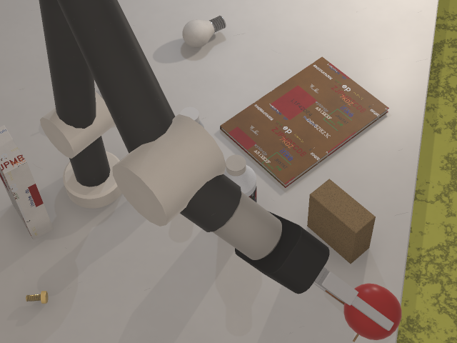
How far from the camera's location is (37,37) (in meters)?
1.542

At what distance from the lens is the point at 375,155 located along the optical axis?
134.7 centimetres

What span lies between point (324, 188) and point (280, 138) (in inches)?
7.37

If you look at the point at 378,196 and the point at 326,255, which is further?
the point at 378,196

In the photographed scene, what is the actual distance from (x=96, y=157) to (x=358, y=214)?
407 millimetres

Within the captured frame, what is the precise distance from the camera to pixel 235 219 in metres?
0.792

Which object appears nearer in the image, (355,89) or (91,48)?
(91,48)

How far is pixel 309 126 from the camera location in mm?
1376

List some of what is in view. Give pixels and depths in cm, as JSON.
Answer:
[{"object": "box", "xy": [340, 221], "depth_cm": 117.1}, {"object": "bolt", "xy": [38, 297], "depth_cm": 119.8}]

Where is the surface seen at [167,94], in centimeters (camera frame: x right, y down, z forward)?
(-11.0, -13.8, 144.4)

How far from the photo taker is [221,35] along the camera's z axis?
5.012ft

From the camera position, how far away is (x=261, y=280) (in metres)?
1.217

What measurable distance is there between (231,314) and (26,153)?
0.465 meters

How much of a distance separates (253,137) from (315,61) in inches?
8.16

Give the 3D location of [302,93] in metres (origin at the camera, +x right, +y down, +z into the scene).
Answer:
(0.130, -0.138, 1.421)

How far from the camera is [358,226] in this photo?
116.1 cm

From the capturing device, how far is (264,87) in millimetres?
1446
